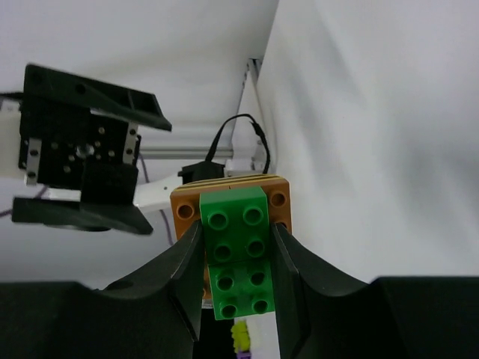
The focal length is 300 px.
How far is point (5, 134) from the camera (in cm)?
24.3
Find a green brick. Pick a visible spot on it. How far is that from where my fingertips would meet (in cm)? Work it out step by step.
Where the fingertips would meet: pixel (239, 226), depth ≈ 14.9 cm
Green brick: pixel (235, 221), depth ≈ 13.8 cm
Forward = object depth - fingertip depth = 13.8 - 14.9 = -1.1 cm
Right of the fingertips ≈ -0.2 cm
Down from the fingertips ≈ -0.4 cm
Straight-line distance = √(forward² + right² + down²) = √((-1.1)² + (-0.2)² + (-0.4)²) = 1.2 cm
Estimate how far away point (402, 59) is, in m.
0.24
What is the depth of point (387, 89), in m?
0.26
